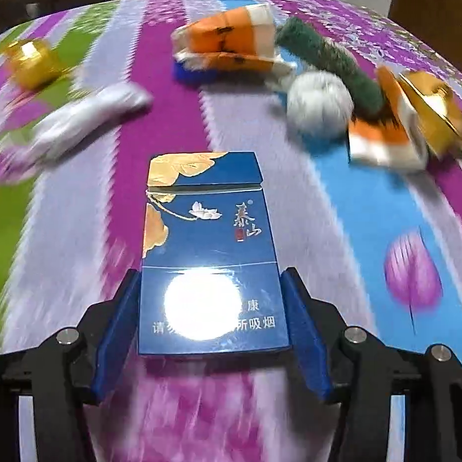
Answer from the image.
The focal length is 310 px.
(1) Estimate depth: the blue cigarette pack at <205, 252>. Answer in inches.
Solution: Somewhere near 4.7 in.
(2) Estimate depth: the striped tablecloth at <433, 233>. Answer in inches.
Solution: Somewhere near 5.6 in.
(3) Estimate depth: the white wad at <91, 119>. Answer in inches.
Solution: Somewhere near 7.1 in.
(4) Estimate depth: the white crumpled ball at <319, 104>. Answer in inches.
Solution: Somewhere near 6.6 in.
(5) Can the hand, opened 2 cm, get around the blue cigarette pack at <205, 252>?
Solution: No.
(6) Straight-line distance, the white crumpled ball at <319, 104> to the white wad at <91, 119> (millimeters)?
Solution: I get 141 mm.
